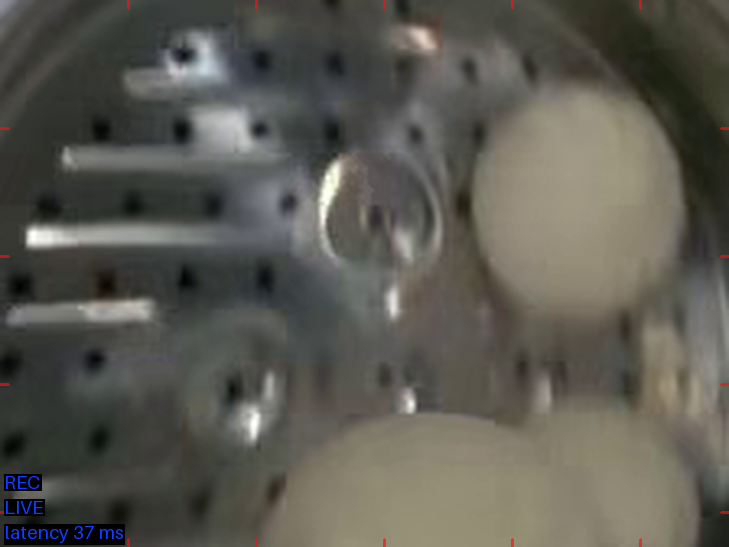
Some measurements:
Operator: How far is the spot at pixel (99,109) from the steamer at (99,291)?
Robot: ~5.7 centimeters
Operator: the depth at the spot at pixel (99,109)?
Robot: ~34.2 centimeters
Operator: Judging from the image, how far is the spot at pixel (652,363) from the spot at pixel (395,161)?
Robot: ~11.7 centimeters
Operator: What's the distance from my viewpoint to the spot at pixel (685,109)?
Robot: ~36.9 centimeters
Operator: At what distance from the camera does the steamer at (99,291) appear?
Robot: ~34.2 centimeters
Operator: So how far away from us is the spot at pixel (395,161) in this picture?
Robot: ~37.1 centimeters
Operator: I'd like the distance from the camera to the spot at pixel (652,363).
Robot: ~38.3 centimeters
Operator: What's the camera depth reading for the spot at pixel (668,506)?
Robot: ~35.5 centimeters
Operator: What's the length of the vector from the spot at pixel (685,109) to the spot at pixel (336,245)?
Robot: ~12.8 centimeters
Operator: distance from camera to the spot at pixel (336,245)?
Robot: ~36.4 centimeters
